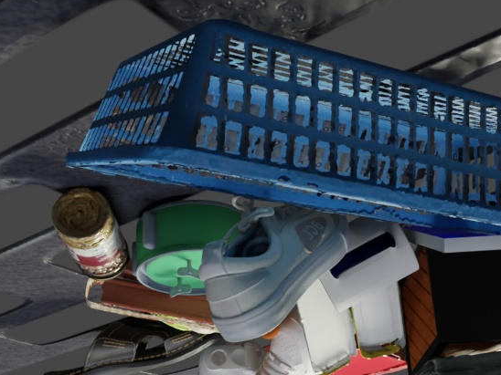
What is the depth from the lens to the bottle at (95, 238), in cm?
83.7
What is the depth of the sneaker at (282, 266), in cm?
76.9
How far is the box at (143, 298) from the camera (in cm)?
93.4
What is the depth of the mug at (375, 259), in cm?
86.2
